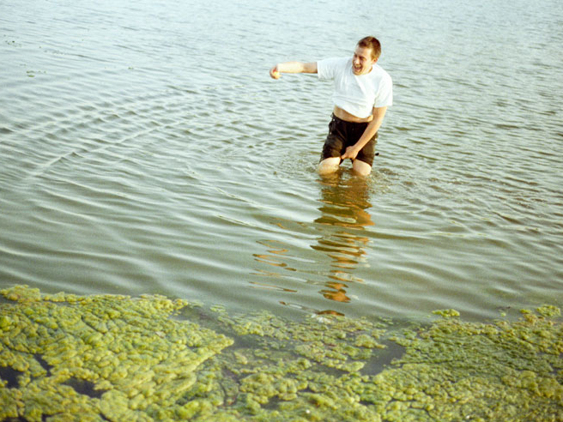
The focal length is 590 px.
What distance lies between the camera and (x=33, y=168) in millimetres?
6810

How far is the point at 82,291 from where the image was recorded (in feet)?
14.5

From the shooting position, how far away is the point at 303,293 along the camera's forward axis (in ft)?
15.6

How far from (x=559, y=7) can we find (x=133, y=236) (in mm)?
42828

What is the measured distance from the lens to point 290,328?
4.25 metres

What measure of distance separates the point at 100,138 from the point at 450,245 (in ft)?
16.6

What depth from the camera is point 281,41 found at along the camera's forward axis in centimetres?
1942

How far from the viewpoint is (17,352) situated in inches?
143

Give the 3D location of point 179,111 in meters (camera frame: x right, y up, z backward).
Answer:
(-1.80, 1.77, -10.39)

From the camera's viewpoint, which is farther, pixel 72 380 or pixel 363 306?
pixel 363 306

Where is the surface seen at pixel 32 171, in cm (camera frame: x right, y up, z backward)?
(-284, 44, -670)

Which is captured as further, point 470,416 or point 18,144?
point 18,144

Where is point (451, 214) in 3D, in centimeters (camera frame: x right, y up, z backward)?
(196, -3, -681)

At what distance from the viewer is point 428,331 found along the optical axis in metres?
4.41

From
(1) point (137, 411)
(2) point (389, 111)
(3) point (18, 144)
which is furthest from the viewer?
(2) point (389, 111)

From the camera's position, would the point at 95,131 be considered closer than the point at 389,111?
Yes

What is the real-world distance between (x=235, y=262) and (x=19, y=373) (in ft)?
6.91

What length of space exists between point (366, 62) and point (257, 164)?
6.86 ft

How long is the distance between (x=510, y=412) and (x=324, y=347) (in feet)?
3.99

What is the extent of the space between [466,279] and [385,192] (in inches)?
89.5

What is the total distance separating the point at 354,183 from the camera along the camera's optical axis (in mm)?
7566

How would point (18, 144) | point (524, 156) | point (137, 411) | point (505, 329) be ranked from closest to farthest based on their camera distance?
point (137, 411) < point (505, 329) < point (18, 144) < point (524, 156)

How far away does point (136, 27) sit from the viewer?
18.9 m
